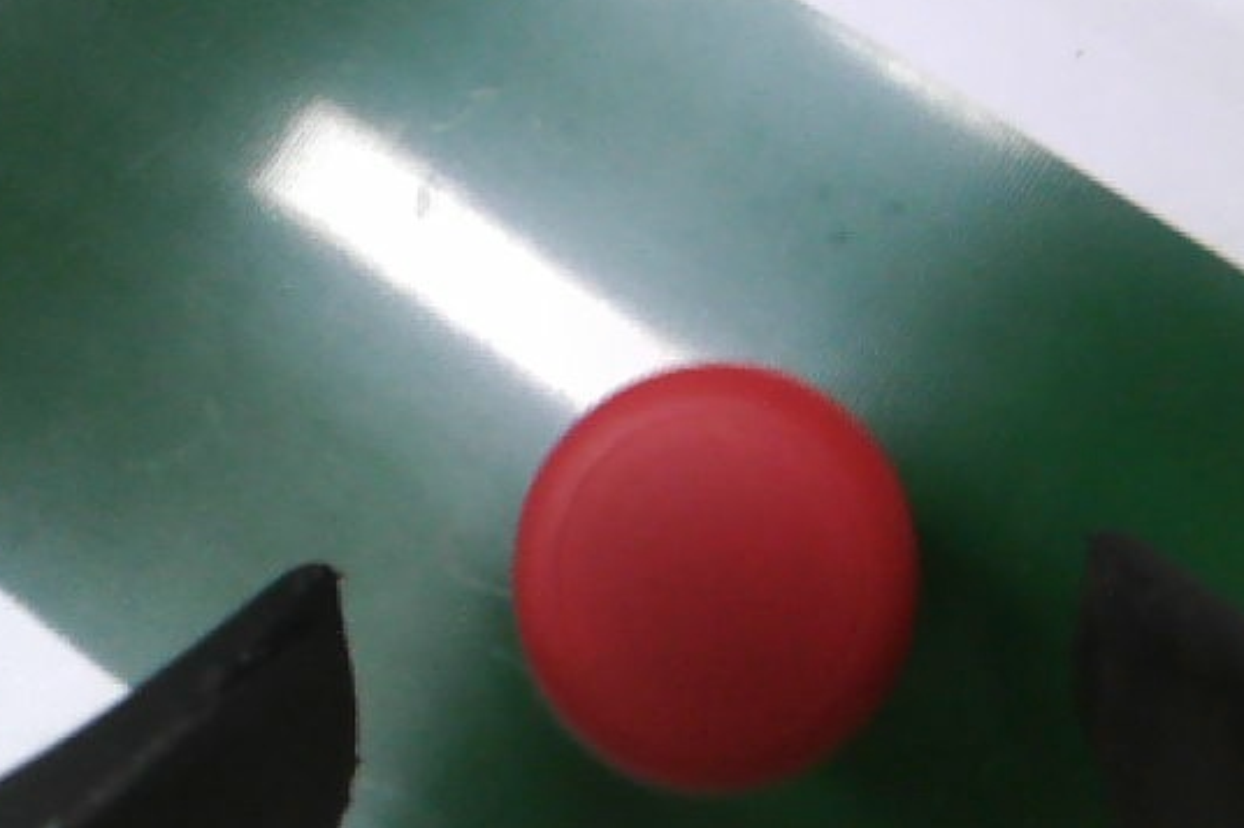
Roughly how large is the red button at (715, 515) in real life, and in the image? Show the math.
Physical size ≈ 4.3 cm
Edges: (715, 367), (715, 789)
Apparent size = 789 - 367 = 422 px
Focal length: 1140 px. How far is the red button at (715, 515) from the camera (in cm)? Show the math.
Depth = focal length · physical size / apparent size = 1140 · 4.3 / 422 = 11.6 cm
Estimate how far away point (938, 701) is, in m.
0.173
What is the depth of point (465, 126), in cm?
18.8
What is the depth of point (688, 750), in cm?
11.4
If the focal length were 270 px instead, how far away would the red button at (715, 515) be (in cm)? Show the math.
Depth = focal length · physical size / apparent size = 270 · 4.3 / 422 = 2.8 cm
